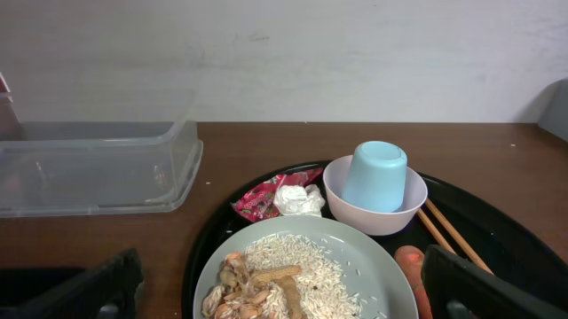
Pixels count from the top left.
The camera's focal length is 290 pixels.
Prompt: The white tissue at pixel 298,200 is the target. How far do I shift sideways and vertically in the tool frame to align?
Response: The gripper should go 0.7 in right and 4.9 in down.

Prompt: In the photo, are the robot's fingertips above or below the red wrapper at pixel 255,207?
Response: The robot's fingertips appear below the red wrapper at pixel 255,207 in the photo.

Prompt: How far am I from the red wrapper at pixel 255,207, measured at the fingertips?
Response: 10.6 in away.

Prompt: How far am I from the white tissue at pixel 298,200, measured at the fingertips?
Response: 9.9 in away.

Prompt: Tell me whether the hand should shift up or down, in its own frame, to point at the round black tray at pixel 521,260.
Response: It's down.

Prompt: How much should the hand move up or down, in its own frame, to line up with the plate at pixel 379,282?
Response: In the tool frame, the vertical correction needed to align with the plate at pixel 379,282 is 6.1 in down.

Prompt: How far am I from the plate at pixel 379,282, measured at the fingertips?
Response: 8.6 in away.

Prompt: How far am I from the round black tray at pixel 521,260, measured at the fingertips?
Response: 12.9 in away.

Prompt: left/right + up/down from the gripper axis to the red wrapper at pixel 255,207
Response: Aligning the claw with the red wrapper at pixel 255,207 in the gripper's own frame takes 1.5 in left and 5.5 in down.

